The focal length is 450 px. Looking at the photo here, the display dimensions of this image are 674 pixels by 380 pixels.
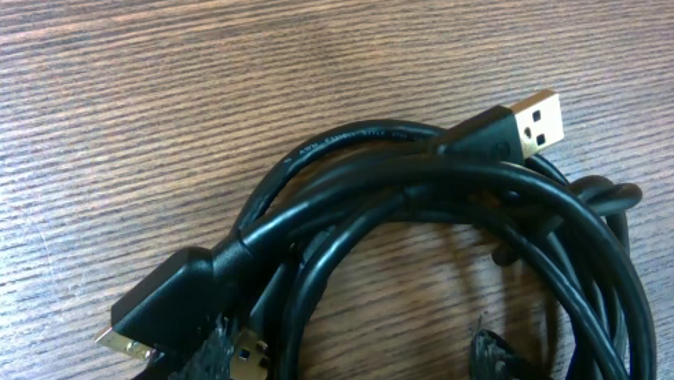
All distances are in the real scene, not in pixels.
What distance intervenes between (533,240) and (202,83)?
0.098 m

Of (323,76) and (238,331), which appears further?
(323,76)

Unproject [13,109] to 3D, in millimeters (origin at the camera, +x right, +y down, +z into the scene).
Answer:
(-82, -20, 116)

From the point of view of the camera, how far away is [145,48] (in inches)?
4.85

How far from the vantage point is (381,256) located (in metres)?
0.132

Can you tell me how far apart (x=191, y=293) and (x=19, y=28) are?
0.086 m

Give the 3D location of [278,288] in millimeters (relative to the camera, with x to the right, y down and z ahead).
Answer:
(-14, 23, 105)

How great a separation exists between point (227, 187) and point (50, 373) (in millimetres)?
63

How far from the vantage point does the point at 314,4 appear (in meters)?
0.134

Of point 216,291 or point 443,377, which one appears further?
point 443,377

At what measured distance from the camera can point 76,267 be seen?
0.116 meters

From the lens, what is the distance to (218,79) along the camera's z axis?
12.6cm

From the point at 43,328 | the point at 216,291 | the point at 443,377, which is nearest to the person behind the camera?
the point at 216,291

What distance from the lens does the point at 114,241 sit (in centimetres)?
11.8

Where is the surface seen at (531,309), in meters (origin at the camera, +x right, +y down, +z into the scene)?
(0.063, 0.039, 0.141)

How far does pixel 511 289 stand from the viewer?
14.0 centimetres

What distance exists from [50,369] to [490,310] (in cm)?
12.3

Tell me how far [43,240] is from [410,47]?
0.379 ft

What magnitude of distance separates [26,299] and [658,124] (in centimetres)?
20.6

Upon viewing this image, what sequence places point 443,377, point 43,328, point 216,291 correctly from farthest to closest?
point 443,377
point 43,328
point 216,291

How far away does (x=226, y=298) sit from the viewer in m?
0.092

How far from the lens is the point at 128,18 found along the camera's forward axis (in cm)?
12.3
